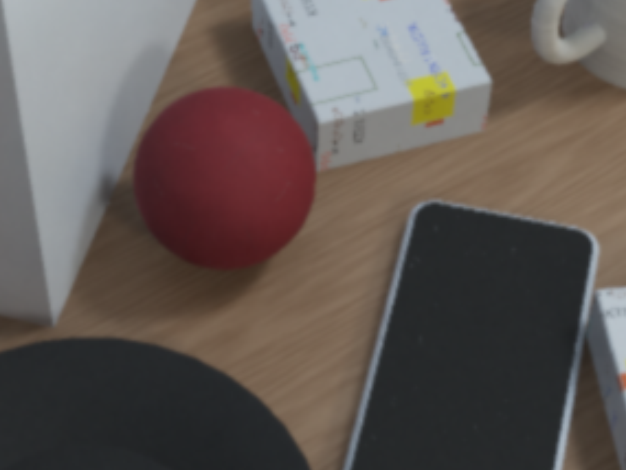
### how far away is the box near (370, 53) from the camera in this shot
Estimated at 71.2 cm.

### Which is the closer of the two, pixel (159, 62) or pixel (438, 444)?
pixel (438, 444)

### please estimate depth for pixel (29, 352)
Looks like 63.8 cm.

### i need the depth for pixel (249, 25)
Looks like 76.2 cm.

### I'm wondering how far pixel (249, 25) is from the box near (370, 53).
Approximately 7.2 cm.

